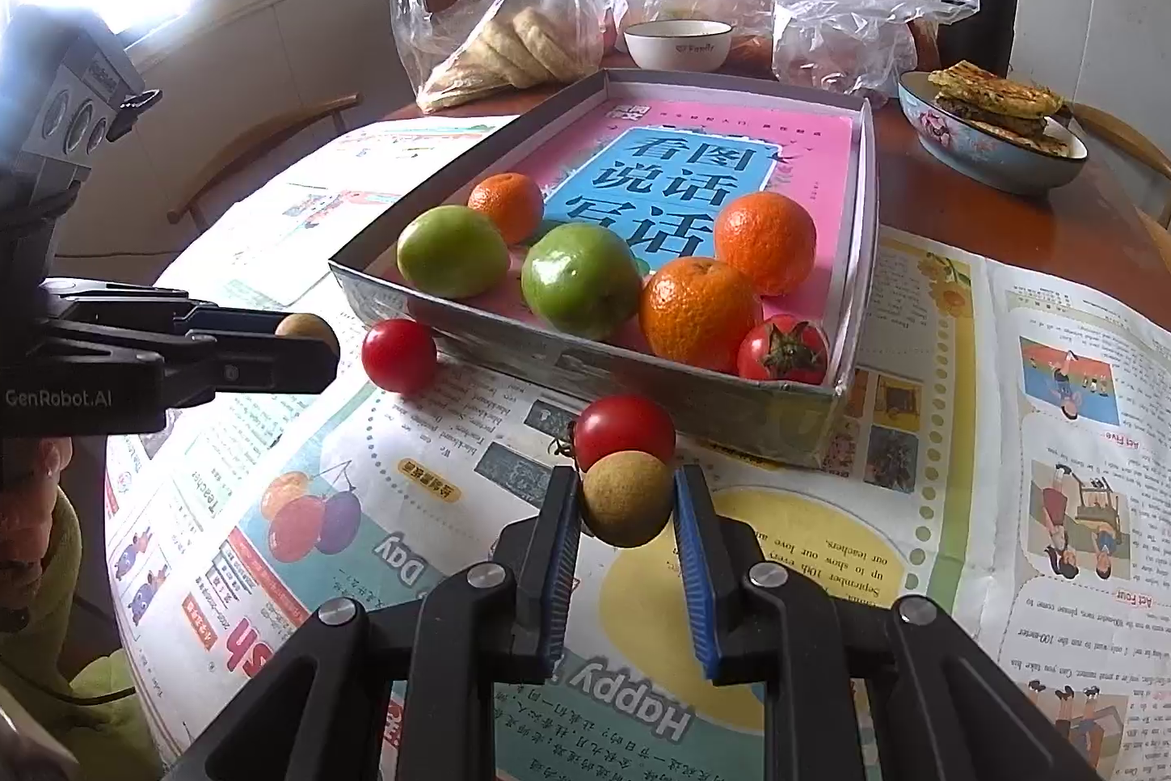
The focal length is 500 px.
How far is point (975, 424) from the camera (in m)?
0.161
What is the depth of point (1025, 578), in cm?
11.5
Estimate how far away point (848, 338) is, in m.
0.148
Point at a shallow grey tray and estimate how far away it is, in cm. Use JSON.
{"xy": [772, 420], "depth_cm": 14.2}
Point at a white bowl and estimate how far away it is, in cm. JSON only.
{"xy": [655, 44], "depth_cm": 41.9}
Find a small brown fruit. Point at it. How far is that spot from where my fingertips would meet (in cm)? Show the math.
Where the fingertips would meet: at (633, 488), depth ≈ 12.9 cm
Small brown fruit: at (628, 485), depth ≈ 11.0 cm
Ahead = object depth - fingertip depth = 11.0 - 12.9 = -1.9 cm
Right of the fingertips ≈ -0.1 cm
Down from the fingertips ≈ -0.6 cm
Distance = √(ahead² + right² + down²) = √((-1.9)² + (-0.1)² + (-0.6)²) = 2.0 cm
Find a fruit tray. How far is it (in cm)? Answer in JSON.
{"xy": [637, 153], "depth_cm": 31.6}
